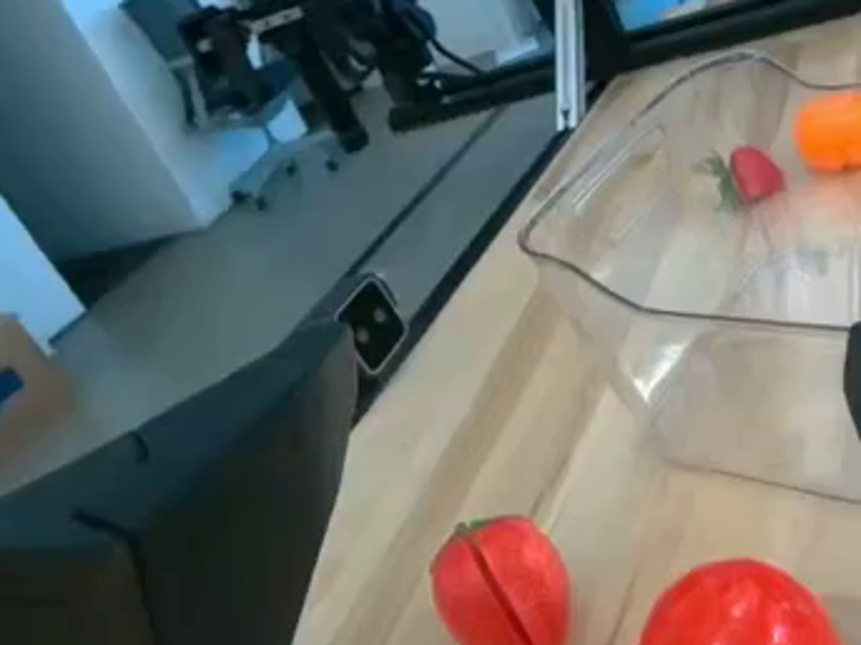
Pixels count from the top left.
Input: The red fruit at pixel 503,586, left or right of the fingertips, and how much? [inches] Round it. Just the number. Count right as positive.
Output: -1
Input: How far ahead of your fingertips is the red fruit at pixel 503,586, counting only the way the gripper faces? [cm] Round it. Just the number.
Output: 11
